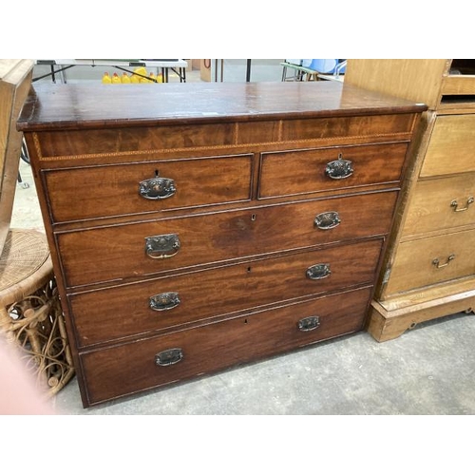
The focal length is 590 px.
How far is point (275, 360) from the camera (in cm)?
210.6
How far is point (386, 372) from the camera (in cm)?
207.7
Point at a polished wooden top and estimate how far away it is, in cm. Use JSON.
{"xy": [198, 104], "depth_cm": 166.7}
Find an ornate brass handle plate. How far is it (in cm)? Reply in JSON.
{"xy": [157, 188], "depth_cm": 157.8}
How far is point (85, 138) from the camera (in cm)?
146.7
